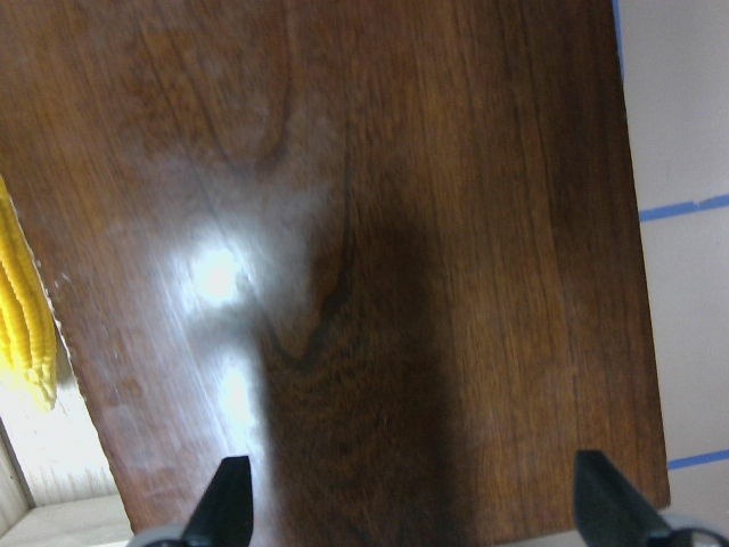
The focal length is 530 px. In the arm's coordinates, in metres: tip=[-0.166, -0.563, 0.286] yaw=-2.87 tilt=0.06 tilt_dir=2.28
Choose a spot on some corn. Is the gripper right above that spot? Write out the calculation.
Corn: pixel (26, 319)
Going straight down, the gripper lands at: (391, 371)
Offset right in the picture ≈ -0.198 m
Offset up in the picture ≈ 0.016 m
Picture right, in the arm's axes = (cos(yaw), sin(yaw)) = (cos(-2.87), sin(-2.87)) = (-0.963, -0.268)
Picture up, in the arm's axes = (-sin(yaw), cos(yaw)) = (0.268, -0.963)
Move = offset right * picture right + offset up * picture up = -0.198 * (-0.963, -0.268) + 0.016 * (0.268, -0.963) = (0.195, 0.038) m
New position = tip + move = (-0.166, -0.563) + (0.195, 0.038) = (0.029, -0.525) m
Length of the move = sqrt(0.195^2 + 0.038^2) = 0.199 m
Lined up (within 0.02 m)? 0.199 >= 0.02, so no
